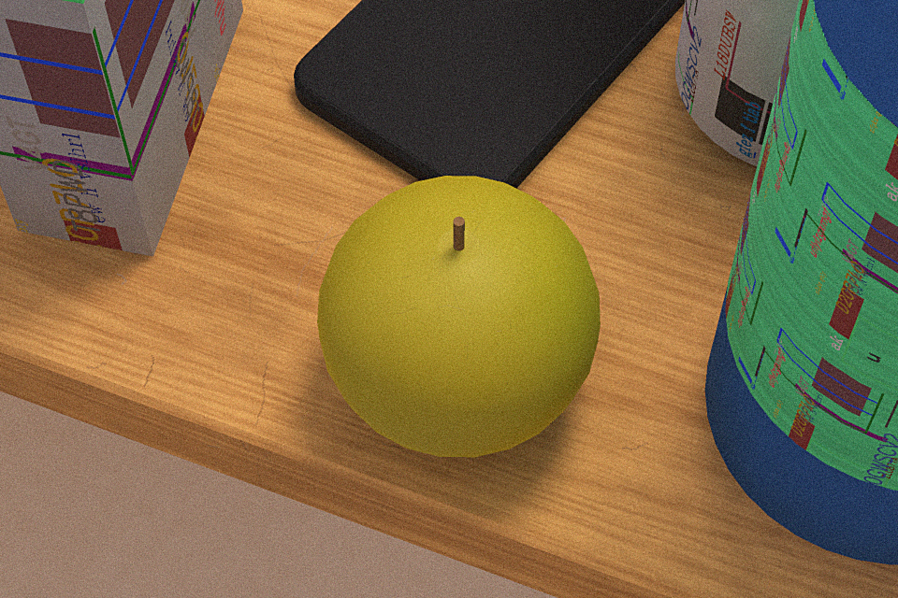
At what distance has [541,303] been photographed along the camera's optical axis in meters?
0.392

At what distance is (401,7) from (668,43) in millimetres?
77

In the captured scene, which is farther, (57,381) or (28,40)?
(57,381)

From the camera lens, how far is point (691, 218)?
0.471m

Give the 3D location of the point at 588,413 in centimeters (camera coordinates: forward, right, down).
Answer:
(44.1, 3.5, 2.9)

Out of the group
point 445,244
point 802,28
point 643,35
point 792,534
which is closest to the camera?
point 802,28

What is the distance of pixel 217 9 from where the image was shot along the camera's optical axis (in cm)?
48.1

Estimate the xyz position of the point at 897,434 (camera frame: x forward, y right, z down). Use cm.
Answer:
(36.6, 9.3, 2.8)

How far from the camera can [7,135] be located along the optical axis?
0.430m

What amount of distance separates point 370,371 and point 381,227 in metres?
0.033

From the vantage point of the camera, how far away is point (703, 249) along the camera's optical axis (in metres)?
0.466

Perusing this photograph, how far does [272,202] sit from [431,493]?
96 millimetres

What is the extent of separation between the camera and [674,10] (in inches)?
19.84

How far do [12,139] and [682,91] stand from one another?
17.9 centimetres

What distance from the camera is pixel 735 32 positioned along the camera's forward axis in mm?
438

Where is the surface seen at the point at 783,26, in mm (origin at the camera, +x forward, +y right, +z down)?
(424, 81, -66)

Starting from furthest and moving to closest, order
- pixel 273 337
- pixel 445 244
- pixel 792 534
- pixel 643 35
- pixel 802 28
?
pixel 643 35 > pixel 273 337 > pixel 792 534 > pixel 445 244 > pixel 802 28

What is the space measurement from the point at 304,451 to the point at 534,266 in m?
0.082

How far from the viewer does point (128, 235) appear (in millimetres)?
458

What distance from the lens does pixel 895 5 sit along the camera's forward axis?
10.92 inches

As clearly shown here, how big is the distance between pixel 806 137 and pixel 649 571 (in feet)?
0.444

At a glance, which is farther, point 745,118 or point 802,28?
point 745,118

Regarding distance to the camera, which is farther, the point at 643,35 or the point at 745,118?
the point at 643,35
